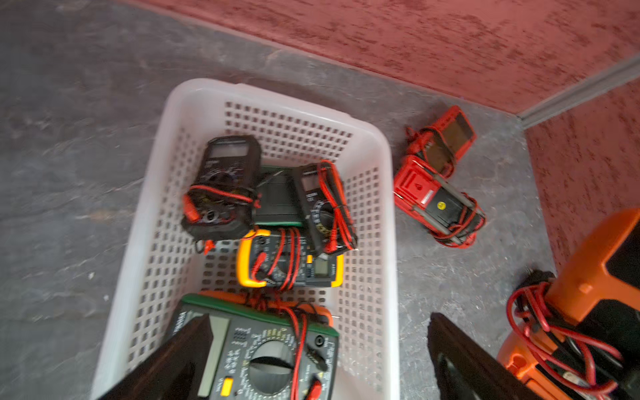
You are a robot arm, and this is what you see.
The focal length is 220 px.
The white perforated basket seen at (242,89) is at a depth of 255 millimeters.
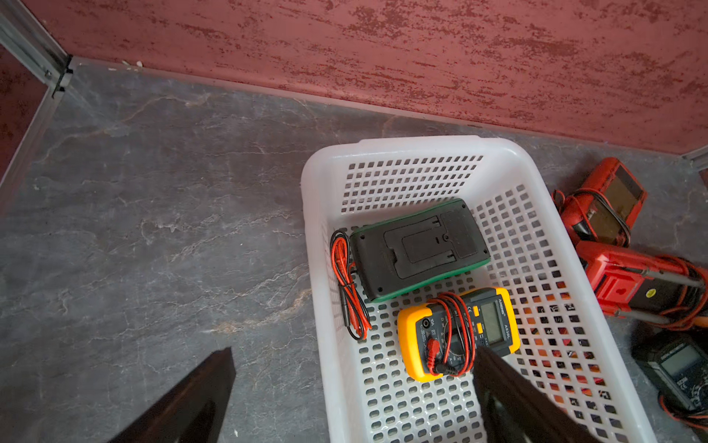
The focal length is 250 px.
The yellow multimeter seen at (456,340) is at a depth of 249 millimeters.
